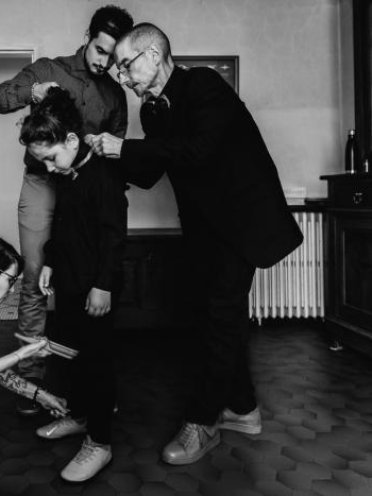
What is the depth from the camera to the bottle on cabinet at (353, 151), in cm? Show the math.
Edge pixels: (351, 129), (353, 173)
Actual size parallel to the image plane ~ 28.9 cm
Apparent size = sqrt((353 - 351)**2 + (173 - 129)**2) = 44 px
Focal length ~ 470 px
Distance = focal length * actual size / apparent size = 470 * 28.9 / 44 = 308.7 cm
